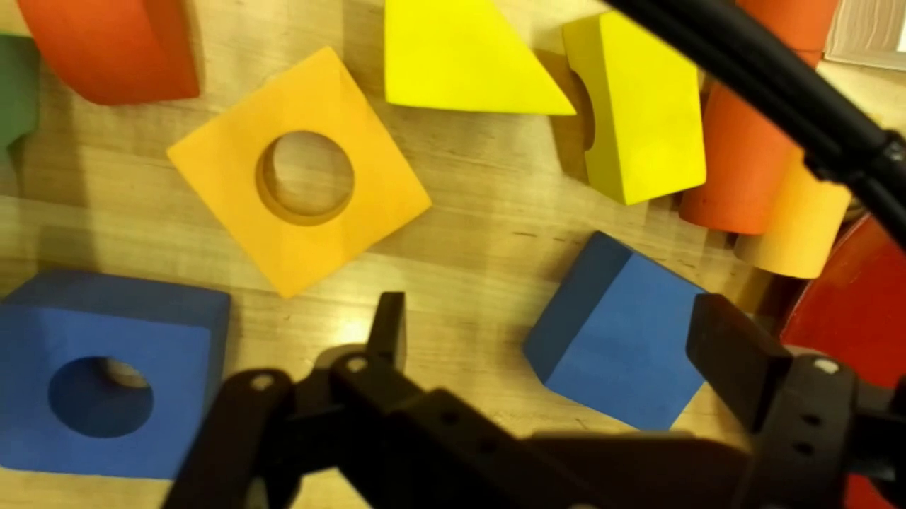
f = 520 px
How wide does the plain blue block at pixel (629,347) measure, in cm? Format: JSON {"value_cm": 8.4}
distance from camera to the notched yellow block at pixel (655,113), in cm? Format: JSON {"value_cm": 20.8}
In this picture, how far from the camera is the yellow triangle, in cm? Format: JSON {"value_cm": 19.2}
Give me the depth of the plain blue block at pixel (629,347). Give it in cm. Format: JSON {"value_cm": 24.4}
